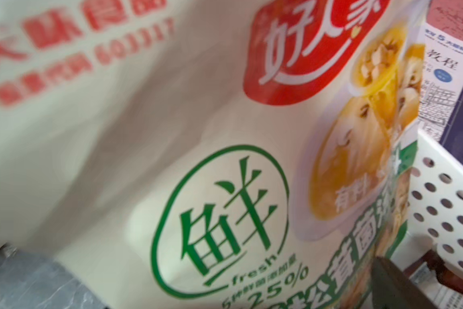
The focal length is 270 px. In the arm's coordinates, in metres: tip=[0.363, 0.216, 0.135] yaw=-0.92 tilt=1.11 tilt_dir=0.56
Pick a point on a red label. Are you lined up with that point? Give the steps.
Red label: pixel (311, 27)
Spot straight below the gripper: (236, 306)
Offset right in the picture ≈ -0.001 m
Offset up in the picture ≈ 0.043 m
Picture right, in the arm's axes = (cos(yaw), sin(yaw)) = (cos(-0.92), sin(-0.92)) = (0.606, -0.796)
Picture up, in the arm's axes = (-sin(yaw), cos(yaw)) = (0.796, 0.606)
Move = offset right · picture right + offset up · picture up = -0.001 · (0.606, -0.796) + 0.043 · (0.796, 0.606) = (0.034, 0.027) m
Target = tip + move = (0.363, 0.216) + (0.034, 0.027) = (0.397, 0.243) m
Distance to move = √(0.034² + 0.027²) = 0.043 m
Lined up (within 0.02 m)? 0.043 ≥ 0.02, so no
